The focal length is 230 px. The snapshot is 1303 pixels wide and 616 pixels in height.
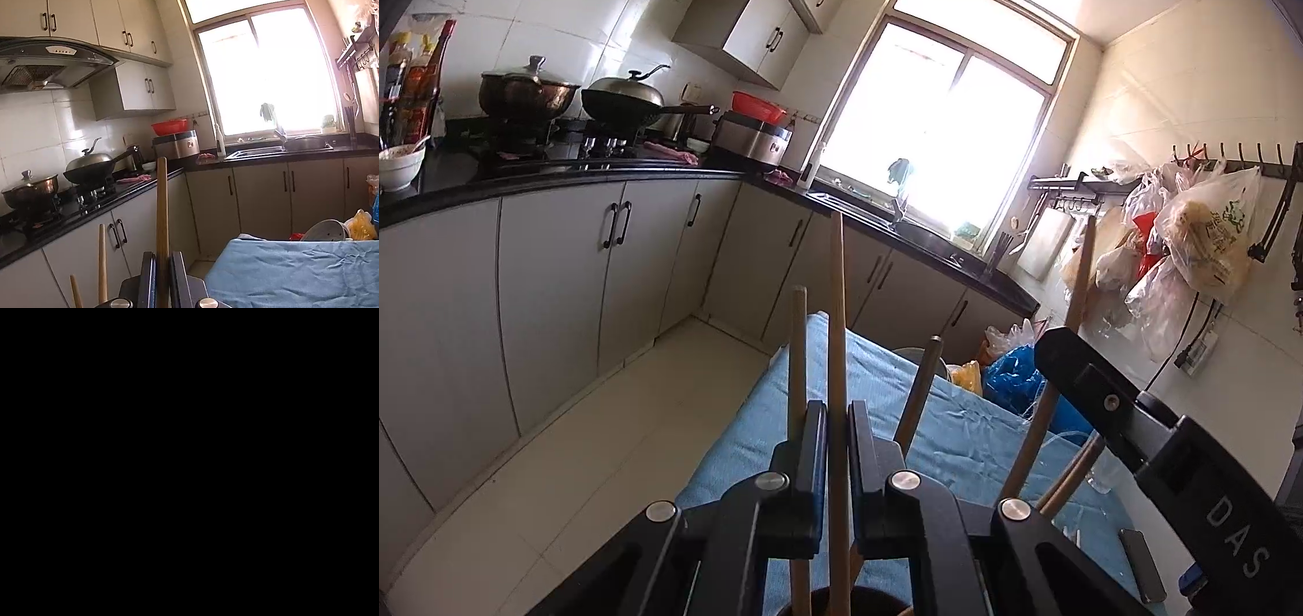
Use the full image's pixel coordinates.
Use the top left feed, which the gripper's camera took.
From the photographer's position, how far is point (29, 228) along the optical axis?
771 millimetres

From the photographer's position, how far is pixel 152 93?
6.186ft

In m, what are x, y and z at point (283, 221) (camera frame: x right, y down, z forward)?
(0.623, 0.409, 1.385)

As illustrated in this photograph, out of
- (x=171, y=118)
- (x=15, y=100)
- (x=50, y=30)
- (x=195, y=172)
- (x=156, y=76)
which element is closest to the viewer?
(x=50, y=30)

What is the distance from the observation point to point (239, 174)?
1483 mm

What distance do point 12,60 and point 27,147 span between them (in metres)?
0.580

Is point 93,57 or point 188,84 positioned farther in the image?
point 188,84

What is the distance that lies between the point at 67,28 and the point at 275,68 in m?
1.601

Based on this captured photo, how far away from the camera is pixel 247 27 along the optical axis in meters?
1.887

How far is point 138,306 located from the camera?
0.228 feet

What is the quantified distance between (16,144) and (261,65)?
194.3 cm

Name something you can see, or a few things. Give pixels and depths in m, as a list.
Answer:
- blue cloth [333,289]: 0.302 m

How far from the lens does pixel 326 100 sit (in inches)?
65.86

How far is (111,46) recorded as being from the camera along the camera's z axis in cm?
139.1

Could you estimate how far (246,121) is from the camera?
6.731 ft

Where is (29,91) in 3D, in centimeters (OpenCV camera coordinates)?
(-97.4, -44.8, 118.1)

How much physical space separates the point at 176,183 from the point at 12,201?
1.008m

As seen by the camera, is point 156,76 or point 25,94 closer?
point 25,94
